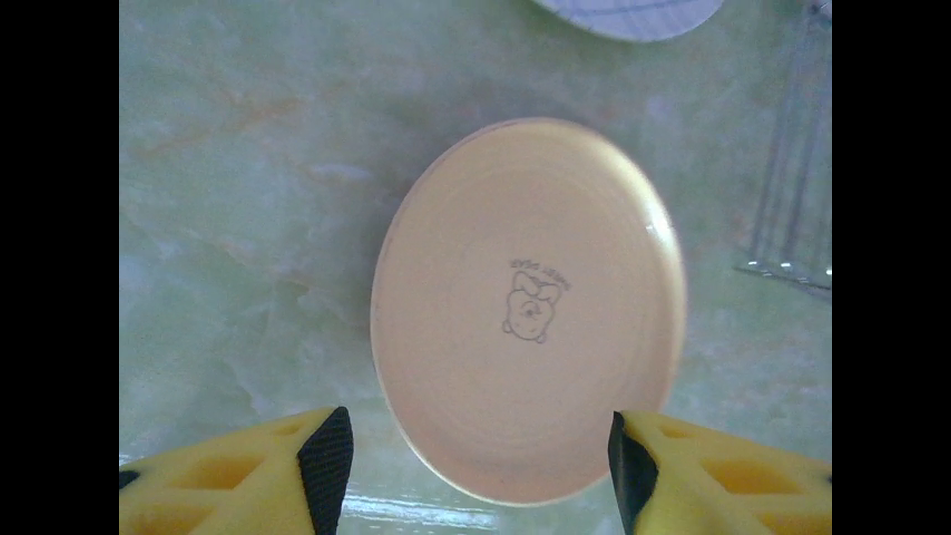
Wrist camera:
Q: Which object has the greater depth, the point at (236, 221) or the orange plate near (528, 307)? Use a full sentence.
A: Measured from the camera, the farther of the point at (236, 221) and the orange plate near (528, 307) is the orange plate near (528, 307).
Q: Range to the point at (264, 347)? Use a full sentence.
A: The point at (264, 347) lies at roughly 20.8cm from the camera.
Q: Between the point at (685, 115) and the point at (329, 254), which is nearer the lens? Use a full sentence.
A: In this photo, of the point at (329, 254) and the point at (685, 115), the one closer to the camera is the point at (329, 254).
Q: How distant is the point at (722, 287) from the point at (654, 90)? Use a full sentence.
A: Measured point to point, the point at (654, 90) and the point at (722, 287) are 15.4cm apart.
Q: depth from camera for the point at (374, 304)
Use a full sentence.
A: Relative to the camera, the point at (374, 304) sits at a depth of 19.7cm.
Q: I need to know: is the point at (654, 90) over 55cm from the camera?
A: No.
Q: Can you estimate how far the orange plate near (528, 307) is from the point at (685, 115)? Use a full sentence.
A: Going straight from the point at (685, 115) to the orange plate near (528, 307) covers 18.8cm.
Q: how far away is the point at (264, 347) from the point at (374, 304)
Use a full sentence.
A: The distance of the point at (374, 304) from the point at (264, 347) is about 6.0cm.
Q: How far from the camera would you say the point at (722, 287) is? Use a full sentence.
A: The camera's distance to the point at (722, 287) comes out to 33.1cm.
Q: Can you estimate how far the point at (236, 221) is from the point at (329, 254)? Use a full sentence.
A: The point at (329, 254) and the point at (236, 221) sit about 4.4cm from each other.
